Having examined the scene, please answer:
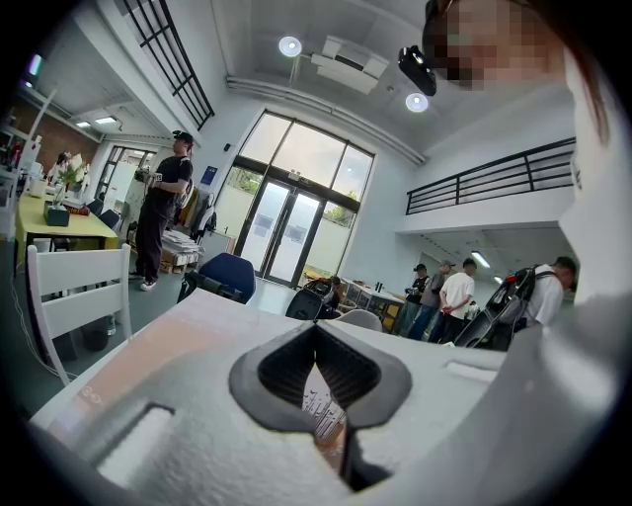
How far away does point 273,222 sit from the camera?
354.4cm

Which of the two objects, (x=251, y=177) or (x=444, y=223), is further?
(x=251, y=177)

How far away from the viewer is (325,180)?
373.6 cm

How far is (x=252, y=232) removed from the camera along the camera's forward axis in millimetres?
3456

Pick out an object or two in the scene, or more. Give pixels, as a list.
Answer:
- thin white printed card [323, 408]

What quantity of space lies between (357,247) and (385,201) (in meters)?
1.54

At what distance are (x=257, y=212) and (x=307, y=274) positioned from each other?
195.9 cm

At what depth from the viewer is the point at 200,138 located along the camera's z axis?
2579 millimetres

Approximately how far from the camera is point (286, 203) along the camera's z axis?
11.723 ft

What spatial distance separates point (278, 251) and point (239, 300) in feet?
9.06

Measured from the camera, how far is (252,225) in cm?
344.7

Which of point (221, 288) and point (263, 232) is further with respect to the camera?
point (263, 232)

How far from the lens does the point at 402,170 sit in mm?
3831

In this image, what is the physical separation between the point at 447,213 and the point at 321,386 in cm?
366.5

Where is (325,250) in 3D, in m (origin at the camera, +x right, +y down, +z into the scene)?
(0.260, 0.034, 3.810)

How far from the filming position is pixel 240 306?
0.55m

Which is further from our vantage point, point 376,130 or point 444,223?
point 376,130

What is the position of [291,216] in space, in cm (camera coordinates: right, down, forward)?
(-58.3, -80.4, 362.5)
